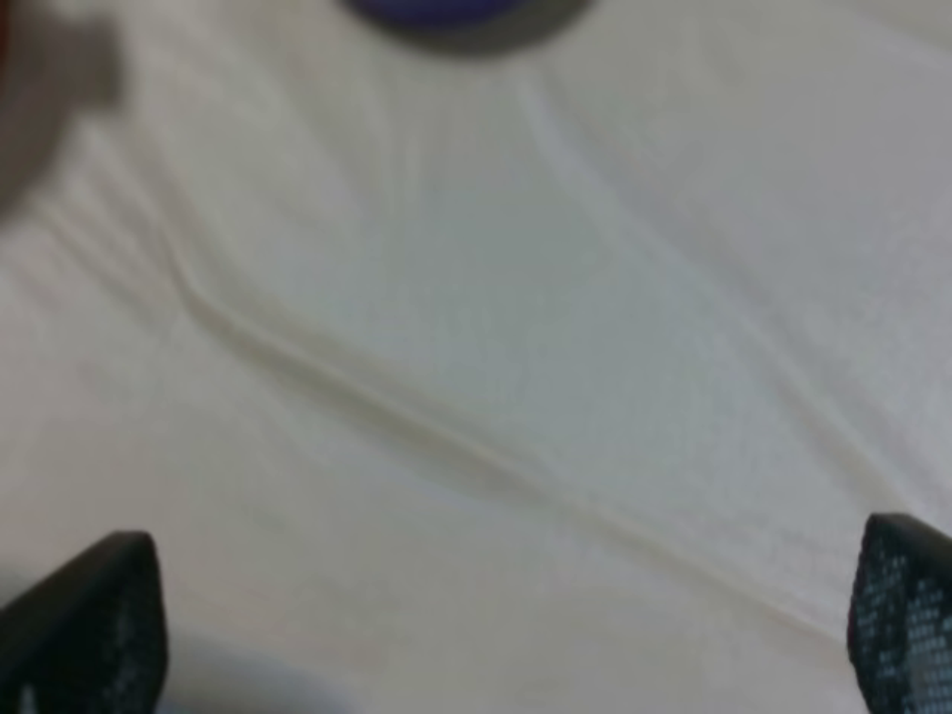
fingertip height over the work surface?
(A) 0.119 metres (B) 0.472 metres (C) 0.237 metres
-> C
